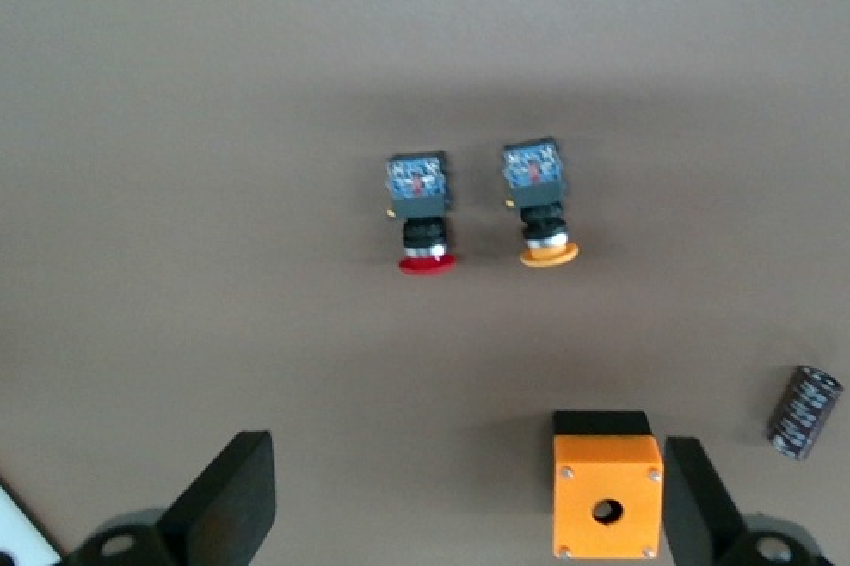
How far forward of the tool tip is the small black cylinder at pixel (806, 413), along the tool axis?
0.298 m.
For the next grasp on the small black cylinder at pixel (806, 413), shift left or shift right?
Right.
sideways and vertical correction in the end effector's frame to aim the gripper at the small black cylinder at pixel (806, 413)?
0.220 m right; 0.122 m down.
